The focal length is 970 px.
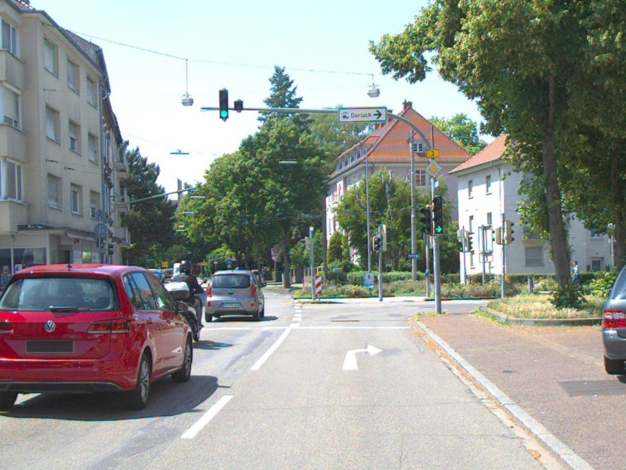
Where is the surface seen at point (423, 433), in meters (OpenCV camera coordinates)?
(1.06, 1.82, 9.18)

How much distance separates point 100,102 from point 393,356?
42.1m

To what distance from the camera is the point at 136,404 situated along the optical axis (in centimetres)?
1063

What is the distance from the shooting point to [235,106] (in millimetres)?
29103

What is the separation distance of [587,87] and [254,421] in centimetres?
1808

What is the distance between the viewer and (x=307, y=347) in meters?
19.5

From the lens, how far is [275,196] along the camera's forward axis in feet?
251

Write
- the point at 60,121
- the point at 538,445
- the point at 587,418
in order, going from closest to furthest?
1. the point at 538,445
2. the point at 587,418
3. the point at 60,121

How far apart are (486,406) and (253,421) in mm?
2739

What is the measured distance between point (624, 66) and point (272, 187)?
56.4m

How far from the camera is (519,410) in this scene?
10383 mm

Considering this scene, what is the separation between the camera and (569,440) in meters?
8.42

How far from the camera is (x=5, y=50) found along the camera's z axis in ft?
143

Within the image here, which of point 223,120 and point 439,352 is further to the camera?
point 223,120

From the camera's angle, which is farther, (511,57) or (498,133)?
(498,133)

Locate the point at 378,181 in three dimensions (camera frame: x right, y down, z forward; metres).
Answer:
(5.41, -4.16, 78.83)

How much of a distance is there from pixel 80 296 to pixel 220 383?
11.0 feet

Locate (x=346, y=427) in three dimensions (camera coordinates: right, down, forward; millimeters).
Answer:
(331, 1820, 9553)

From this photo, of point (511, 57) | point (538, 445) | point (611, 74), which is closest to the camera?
point (538, 445)

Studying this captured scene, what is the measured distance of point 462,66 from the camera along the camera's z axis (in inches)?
833

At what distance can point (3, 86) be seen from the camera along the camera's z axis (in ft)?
135

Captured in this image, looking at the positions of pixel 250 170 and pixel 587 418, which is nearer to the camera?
pixel 587 418

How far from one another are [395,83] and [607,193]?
33.3 ft
